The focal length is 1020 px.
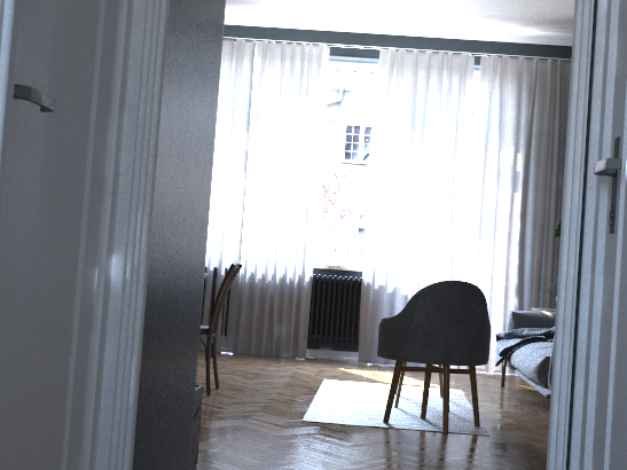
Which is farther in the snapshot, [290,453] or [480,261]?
[480,261]

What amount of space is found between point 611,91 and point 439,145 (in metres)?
6.62

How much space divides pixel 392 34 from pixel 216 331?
12.7ft

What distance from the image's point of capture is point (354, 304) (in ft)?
29.3

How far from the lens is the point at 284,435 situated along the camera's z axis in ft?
16.4

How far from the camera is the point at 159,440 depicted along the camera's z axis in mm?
3024

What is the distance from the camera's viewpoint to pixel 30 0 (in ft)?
5.92

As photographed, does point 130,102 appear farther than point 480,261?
No

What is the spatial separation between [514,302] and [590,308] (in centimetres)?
661

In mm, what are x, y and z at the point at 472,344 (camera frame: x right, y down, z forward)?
(862, 591, 5479)

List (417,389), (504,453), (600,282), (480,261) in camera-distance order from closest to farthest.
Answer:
1. (600,282)
2. (504,453)
3. (417,389)
4. (480,261)

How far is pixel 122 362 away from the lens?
2.38 meters

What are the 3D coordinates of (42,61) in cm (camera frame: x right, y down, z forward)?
(-50, -32, 189)

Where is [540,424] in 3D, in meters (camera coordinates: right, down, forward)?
(1.33, 1.11, 5.92)

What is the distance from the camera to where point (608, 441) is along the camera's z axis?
2110 mm

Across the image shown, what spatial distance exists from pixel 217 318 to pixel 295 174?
2795mm

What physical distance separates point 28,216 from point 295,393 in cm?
483

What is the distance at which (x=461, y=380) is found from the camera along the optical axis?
8075 millimetres

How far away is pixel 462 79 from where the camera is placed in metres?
8.85

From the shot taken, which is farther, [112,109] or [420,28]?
[420,28]

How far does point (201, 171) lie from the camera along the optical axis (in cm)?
336

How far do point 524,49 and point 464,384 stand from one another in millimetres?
3169

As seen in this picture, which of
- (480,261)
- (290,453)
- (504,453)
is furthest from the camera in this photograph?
(480,261)
